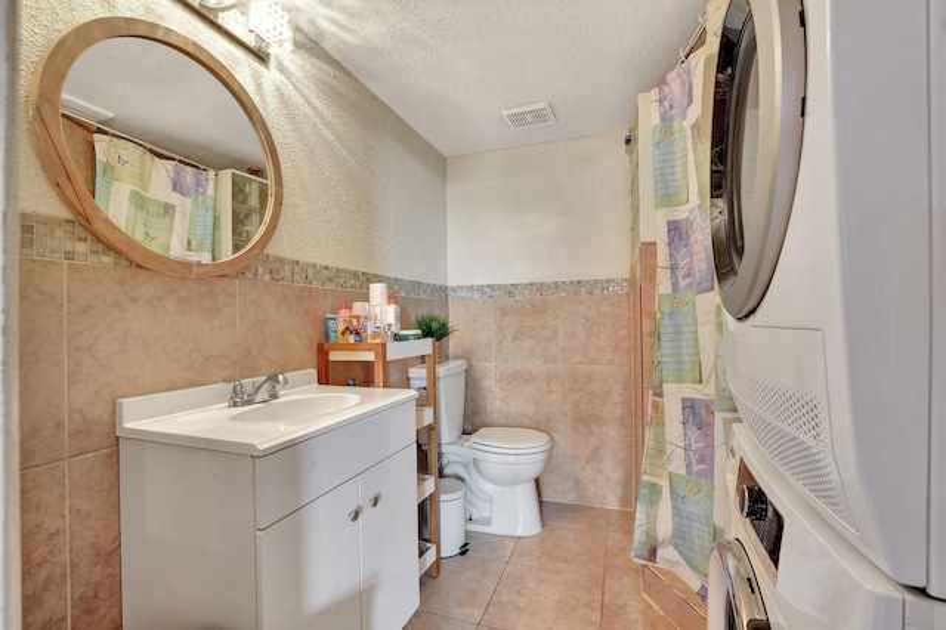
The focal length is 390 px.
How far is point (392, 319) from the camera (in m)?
1.580
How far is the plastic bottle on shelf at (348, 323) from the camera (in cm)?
151.9
